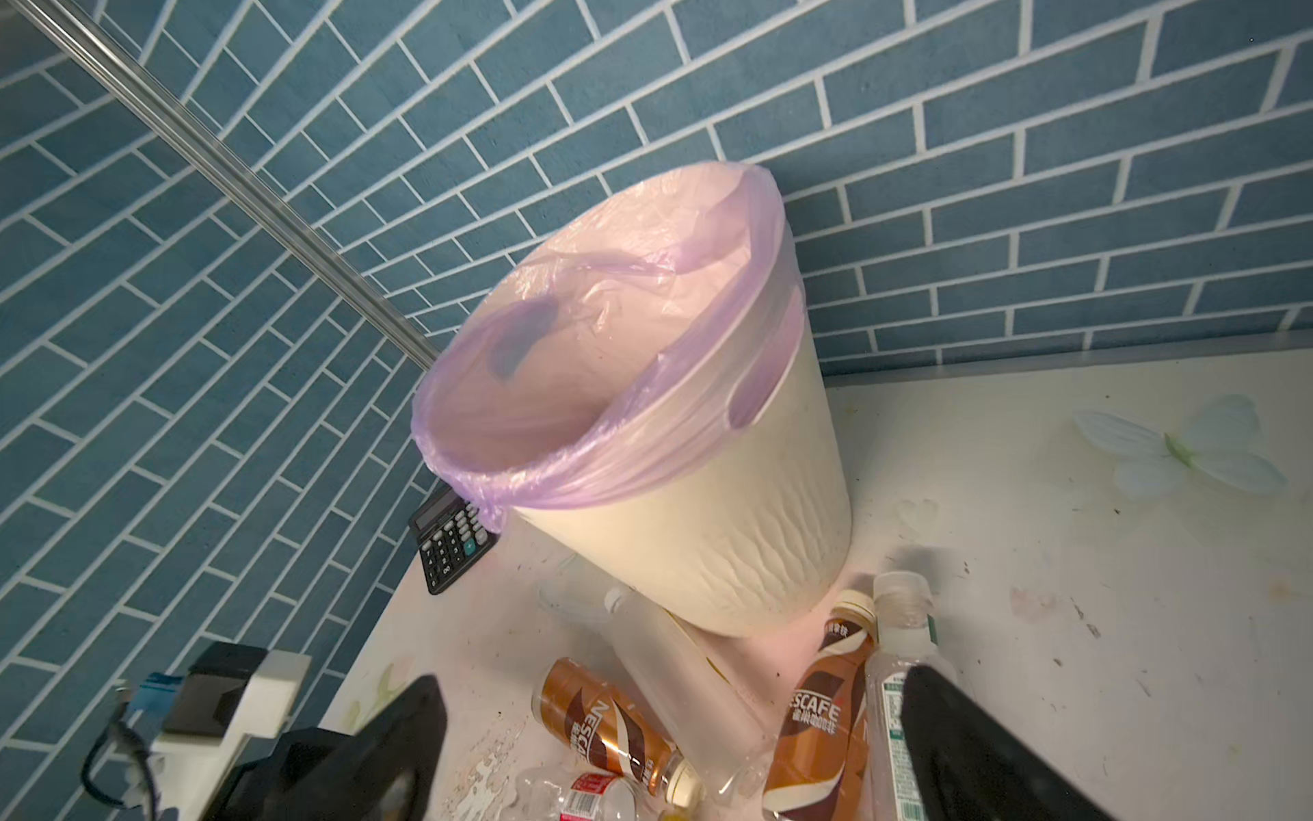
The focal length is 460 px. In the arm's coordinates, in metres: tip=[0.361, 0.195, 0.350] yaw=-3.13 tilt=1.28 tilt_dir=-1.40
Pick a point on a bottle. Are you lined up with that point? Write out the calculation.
Bottle: at (818, 767)
Where the gripper would land if lowered straight down: below the image
Offset right in the image: about -0.027 m
Offset up in the image: about 0.034 m
Image right, in the arm's axes = (cos(yaw), sin(yaw)) = (cos(-3.13), sin(-3.13)) = (-1.000, -0.012)
Image up, in the arm's axes = (-sin(yaw), cos(yaw)) = (0.012, -1.000)
Move = offset right * image right + offset up * image up = -0.027 * (-1.000, -0.012) + 0.034 * (0.012, -1.000) = (0.027, -0.034) m
Target = tip + move = (0.361, 0.195) + (0.027, -0.034) = (0.388, 0.161) m
Length of the move = sqrt(0.027^2 + (-0.034)^2) = 0.043 m
Lined up (within 0.02 m)? 0.043 >= 0.02, so no
